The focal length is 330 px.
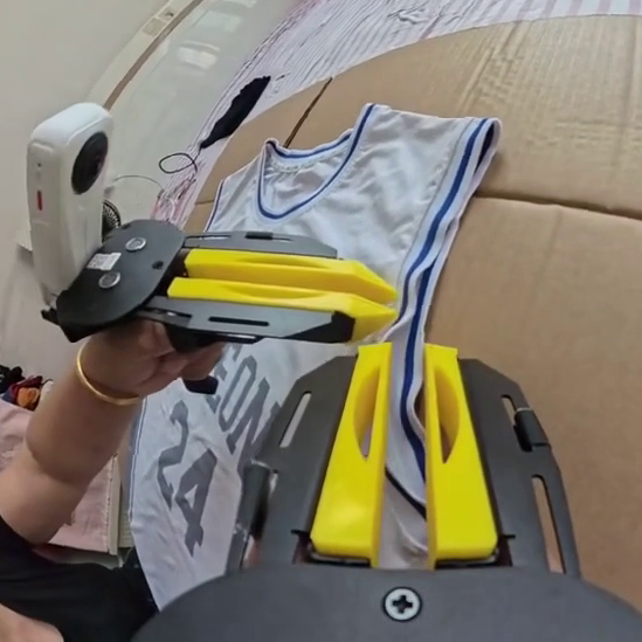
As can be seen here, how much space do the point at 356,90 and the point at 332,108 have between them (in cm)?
4.2

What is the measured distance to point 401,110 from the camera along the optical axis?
0.29m

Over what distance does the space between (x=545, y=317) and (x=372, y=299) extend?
0.293ft

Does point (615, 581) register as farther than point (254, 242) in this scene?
No

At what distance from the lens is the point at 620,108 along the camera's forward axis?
127 millimetres

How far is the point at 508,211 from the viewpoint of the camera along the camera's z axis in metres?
0.17

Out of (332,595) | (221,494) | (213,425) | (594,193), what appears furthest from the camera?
(213,425)

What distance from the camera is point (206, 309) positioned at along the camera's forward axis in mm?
150

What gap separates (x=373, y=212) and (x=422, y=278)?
8.9cm

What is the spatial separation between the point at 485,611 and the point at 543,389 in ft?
0.41

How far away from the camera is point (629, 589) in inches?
2.52

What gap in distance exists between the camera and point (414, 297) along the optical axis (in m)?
0.19

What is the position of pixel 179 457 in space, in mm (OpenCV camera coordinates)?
(-198, 174, 406)

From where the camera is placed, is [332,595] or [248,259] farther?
[248,259]

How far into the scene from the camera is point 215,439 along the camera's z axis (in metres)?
0.34

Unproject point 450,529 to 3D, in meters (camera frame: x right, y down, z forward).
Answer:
(0.024, 0.042, 0.054)

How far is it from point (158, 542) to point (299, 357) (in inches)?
17.32

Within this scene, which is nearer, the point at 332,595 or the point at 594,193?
the point at 332,595

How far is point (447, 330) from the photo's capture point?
7.10 inches

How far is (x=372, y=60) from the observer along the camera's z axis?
0.39 meters

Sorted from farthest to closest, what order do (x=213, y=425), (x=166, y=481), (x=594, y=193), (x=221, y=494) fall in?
(x=166, y=481) > (x=213, y=425) > (x=221, y=494) > (x=594, y=193)

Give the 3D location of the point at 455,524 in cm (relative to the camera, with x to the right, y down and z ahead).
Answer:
(2.5, 4.1, 5.4)

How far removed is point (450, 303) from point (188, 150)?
1.41 meters
